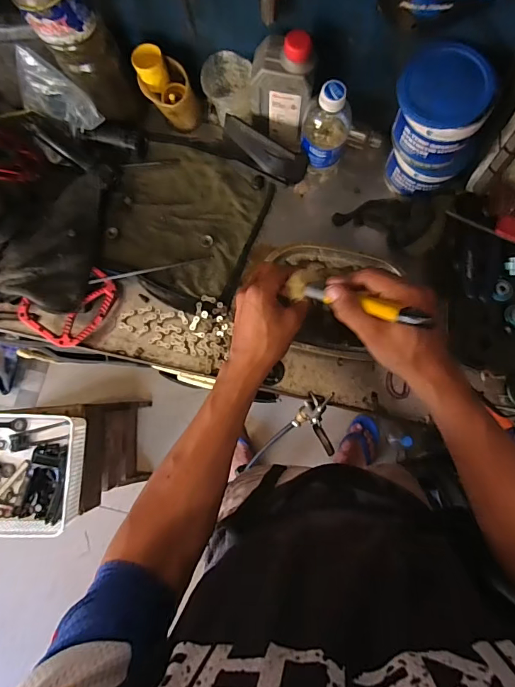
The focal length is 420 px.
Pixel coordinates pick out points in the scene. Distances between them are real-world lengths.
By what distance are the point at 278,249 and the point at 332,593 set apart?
1.379 feet

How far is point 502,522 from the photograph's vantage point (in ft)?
1.239

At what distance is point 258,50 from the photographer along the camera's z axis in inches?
19.69

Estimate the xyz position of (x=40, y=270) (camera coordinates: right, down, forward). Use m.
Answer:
(-0.281, -0.097, 0.563)

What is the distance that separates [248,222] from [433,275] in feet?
0.946

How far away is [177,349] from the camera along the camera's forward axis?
595 mm

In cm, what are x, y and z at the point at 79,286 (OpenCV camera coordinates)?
(-23.5, -7.8, 57.2)

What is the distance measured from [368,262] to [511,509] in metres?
0.354

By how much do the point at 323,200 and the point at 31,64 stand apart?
42.7cm

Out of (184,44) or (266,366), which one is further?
(184,44)

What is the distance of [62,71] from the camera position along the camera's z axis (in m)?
0.537

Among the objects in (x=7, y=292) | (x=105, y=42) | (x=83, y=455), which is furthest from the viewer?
(x=83, y=455)

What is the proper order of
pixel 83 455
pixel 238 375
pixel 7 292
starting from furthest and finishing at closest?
pixel 83 455 > pixel 7 292 > pixel 238 375

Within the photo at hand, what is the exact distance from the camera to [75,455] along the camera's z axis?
3.310ft

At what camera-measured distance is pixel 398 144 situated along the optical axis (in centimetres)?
51.5

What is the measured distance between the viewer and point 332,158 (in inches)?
22.53

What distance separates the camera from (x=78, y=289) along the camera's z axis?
56.8cm

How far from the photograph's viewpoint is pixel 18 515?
1006 mm

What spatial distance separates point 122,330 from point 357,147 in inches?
17.44

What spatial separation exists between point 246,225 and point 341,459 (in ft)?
3.143

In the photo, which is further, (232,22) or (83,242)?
(83,242)

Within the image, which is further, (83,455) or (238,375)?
(83,455)

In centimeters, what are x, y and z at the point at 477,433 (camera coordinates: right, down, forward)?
(20.1, 8.1, 38.1)
